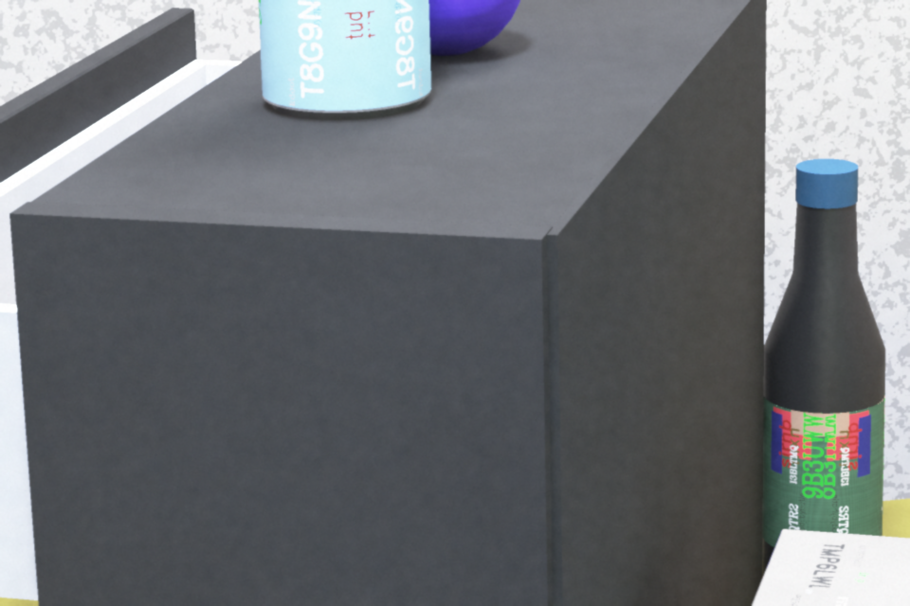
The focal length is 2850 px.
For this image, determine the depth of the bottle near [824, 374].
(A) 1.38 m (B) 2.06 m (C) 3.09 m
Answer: (A)
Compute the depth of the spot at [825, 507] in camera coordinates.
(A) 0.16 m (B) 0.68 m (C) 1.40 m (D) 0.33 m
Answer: (C)
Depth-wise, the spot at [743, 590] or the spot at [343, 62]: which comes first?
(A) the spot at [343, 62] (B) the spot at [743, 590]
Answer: (A)
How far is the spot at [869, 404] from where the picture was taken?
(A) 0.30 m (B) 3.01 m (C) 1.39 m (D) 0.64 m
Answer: (C)
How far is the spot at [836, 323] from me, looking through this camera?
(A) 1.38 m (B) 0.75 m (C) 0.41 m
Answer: (A)
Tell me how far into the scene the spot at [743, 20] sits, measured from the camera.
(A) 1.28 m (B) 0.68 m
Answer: (A)
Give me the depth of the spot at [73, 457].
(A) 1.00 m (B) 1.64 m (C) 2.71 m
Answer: (A)
